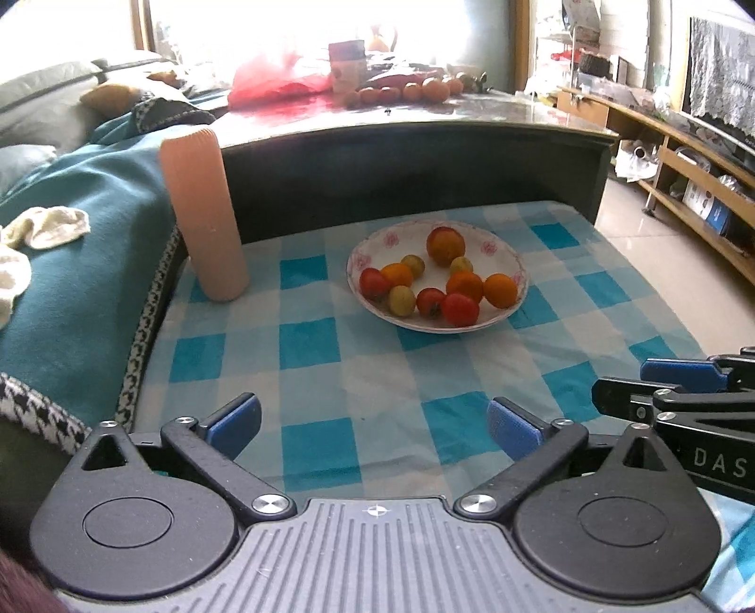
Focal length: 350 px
Operator: Please provide the camera-relative position of the pink cylinder as an (x, y, z) triple in mm, using the convention x forward, y left, z up.
Robot: [253, 163, 140]
